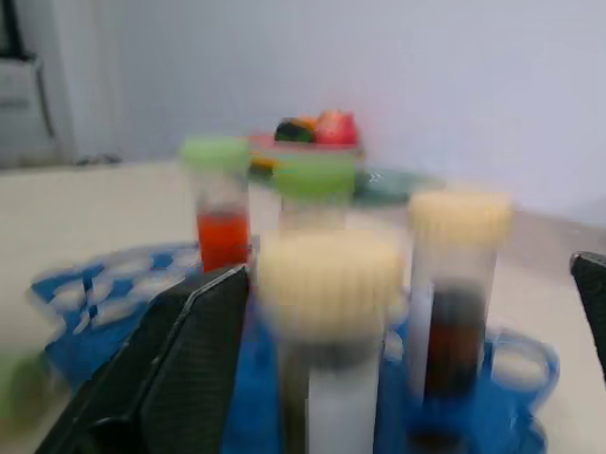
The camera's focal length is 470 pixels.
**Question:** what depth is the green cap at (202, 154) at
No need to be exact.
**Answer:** Close to 9 in.

